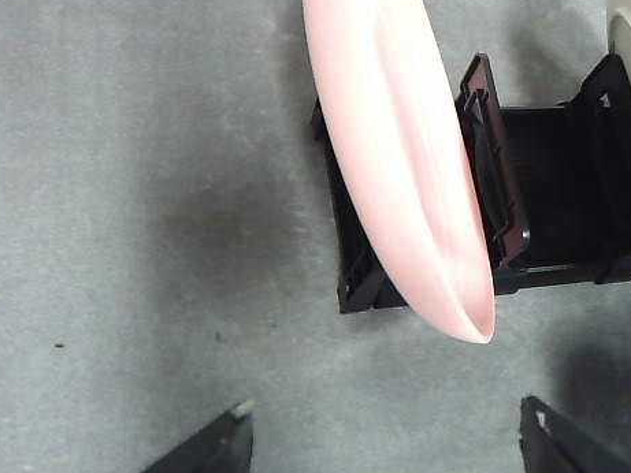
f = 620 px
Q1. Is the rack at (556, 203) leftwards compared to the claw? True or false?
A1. False

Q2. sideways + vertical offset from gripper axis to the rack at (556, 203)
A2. Right: 10.4 centimetres, down: 2.6 centimetres

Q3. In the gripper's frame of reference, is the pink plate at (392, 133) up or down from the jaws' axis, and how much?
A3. Up: 4.6 centimetres

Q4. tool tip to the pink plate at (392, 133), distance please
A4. About 8.7 centimetres

